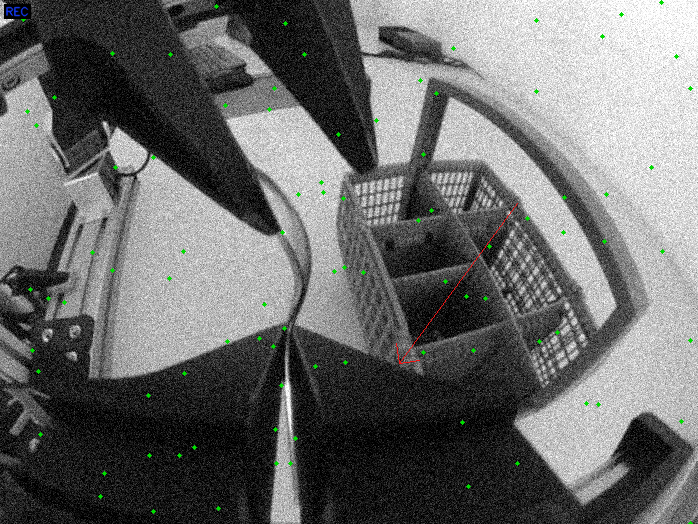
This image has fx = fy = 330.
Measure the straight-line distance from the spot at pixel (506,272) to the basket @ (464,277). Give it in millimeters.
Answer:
Approx. 84 mm
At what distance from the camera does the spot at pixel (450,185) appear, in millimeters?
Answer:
Approx. 312 mm
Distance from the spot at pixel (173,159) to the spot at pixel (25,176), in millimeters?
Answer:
Approx. 1848 mm
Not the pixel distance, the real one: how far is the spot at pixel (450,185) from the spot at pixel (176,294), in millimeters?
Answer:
Approx. 310 mm
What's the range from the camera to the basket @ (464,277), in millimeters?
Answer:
Approx. 240 mm
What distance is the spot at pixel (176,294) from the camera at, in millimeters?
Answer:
Approx. 326 mm
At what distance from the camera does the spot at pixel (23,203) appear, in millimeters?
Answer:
Approx. 1013 mm
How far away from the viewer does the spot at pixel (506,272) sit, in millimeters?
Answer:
Approx. 293 mm
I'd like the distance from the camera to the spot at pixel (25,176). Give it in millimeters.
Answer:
Approx. 1013 mm
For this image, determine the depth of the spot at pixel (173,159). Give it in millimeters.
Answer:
Approx. 77 mm
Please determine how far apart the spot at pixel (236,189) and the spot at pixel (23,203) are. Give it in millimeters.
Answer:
Approx. 1825 mm
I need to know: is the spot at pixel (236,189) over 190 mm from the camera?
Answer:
No
